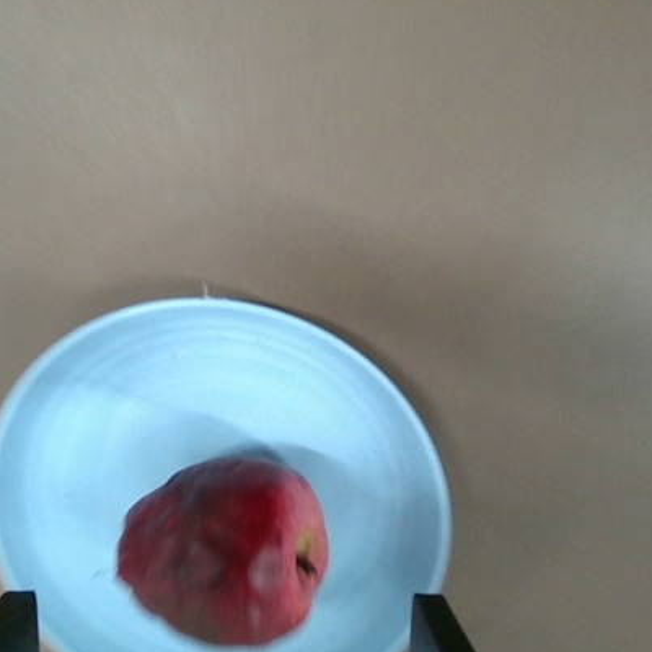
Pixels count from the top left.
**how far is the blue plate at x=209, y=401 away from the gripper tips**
Something like 12.6 centimeters.

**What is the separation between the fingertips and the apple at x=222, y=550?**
5.4 centimeters in a straight line.

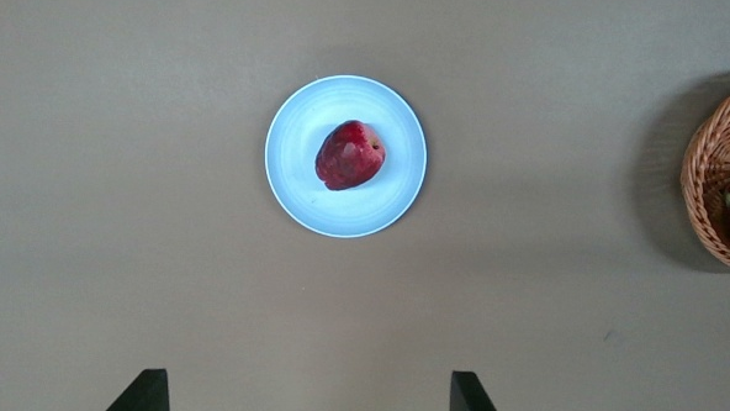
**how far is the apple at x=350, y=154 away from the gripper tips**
Something like 39.5 centimeters.

